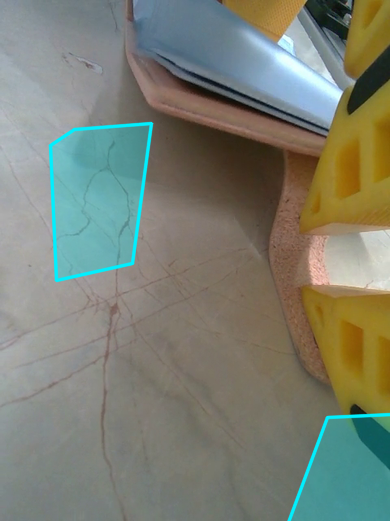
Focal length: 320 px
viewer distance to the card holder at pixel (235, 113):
9.1cm
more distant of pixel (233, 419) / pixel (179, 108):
pixel (179, 108)
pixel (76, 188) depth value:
7.6cm
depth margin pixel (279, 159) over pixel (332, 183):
5.9cm
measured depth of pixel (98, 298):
6.4cm
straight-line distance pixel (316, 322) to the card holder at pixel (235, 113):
6.2cm
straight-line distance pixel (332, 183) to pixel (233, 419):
5.4cm
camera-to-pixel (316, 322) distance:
7.8cm
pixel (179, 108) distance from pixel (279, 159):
5.6cm
